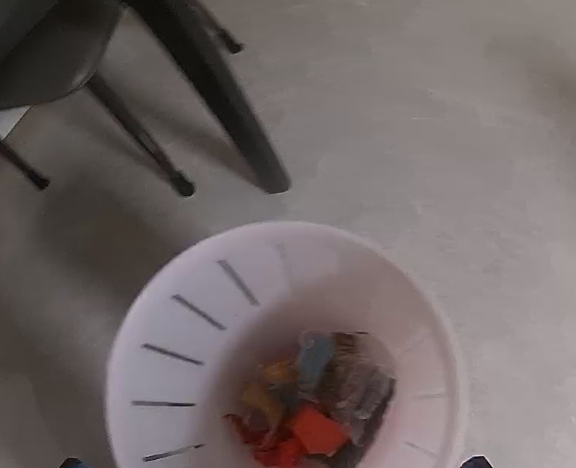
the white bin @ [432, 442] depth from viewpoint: 299 millimetres.
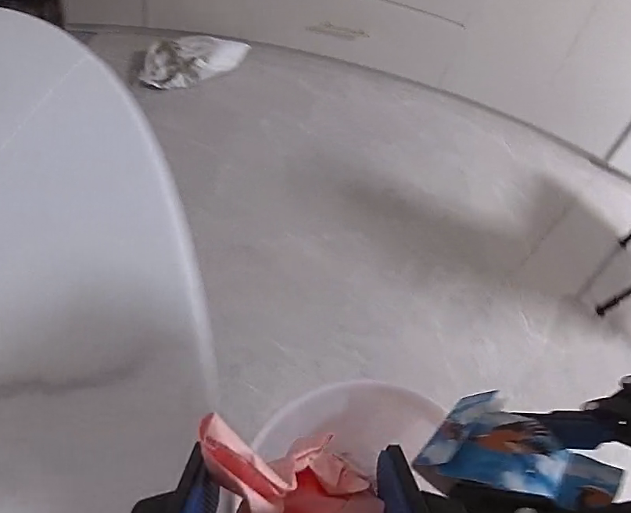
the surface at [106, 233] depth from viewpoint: 253 millimetres.
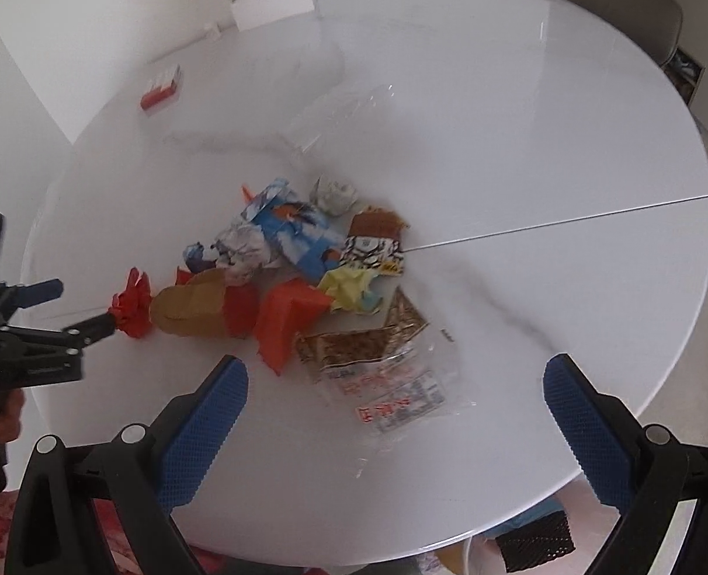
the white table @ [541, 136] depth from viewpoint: 334 millimetres.
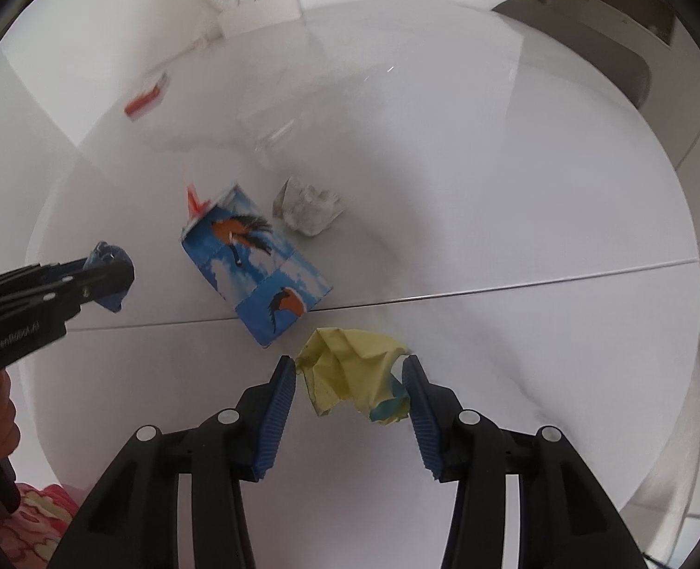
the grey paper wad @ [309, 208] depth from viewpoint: 171 millimetres.
